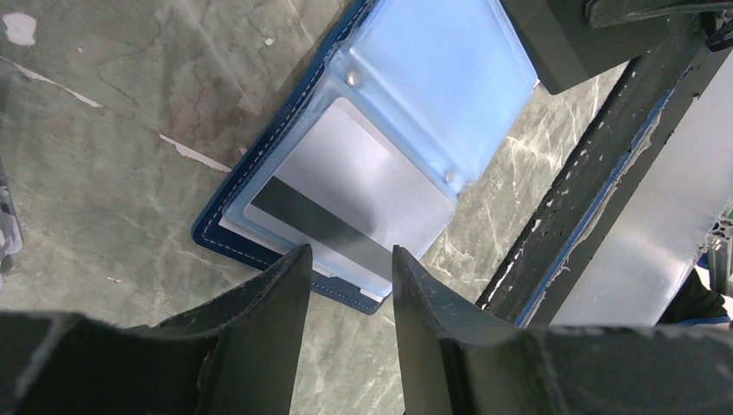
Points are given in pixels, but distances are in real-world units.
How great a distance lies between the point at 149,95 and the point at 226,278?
0.071 meters

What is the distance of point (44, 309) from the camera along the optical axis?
4.43 inches

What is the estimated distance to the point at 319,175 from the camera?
0.444ft

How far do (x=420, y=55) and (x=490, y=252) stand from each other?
14.6cm

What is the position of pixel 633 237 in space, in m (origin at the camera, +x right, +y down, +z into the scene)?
(0.274, 0.028, 0.378)

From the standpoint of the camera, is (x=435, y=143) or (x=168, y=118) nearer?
(x=168, y=118)

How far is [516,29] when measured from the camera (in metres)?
0.164

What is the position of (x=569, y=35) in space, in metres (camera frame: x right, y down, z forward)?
(0.091, -0.078, 0.166)

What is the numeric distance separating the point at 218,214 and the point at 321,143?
4.4 cm

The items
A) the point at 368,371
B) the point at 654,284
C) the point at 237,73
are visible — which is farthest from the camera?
the point at 654,284

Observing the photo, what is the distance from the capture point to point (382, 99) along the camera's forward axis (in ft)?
0.464

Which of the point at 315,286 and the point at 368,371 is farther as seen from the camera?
the point at 368,371

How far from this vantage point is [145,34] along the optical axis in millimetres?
101

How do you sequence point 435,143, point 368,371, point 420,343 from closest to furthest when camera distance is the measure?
point 420,343, point 435,143, point 368,371

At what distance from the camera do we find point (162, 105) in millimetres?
109

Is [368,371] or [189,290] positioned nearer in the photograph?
[189,290]

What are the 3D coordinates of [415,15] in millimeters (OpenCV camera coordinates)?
(18, -70, 134)

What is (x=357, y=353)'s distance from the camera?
20.6cm

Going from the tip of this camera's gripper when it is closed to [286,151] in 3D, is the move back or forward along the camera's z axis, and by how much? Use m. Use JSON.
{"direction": "back", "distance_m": 0.023}

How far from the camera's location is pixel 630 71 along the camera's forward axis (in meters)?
0.255

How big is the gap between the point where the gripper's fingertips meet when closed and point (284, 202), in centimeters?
3.4

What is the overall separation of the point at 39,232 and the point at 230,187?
0.054 metres

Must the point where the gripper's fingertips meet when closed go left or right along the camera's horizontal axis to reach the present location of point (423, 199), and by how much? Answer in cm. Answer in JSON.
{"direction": "right", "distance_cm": 3.2}

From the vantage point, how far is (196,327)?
0.068 m

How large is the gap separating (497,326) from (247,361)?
4.8 cm

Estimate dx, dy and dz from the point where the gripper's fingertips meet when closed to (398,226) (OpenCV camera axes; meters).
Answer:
(0.021, -0.010, 0.018)
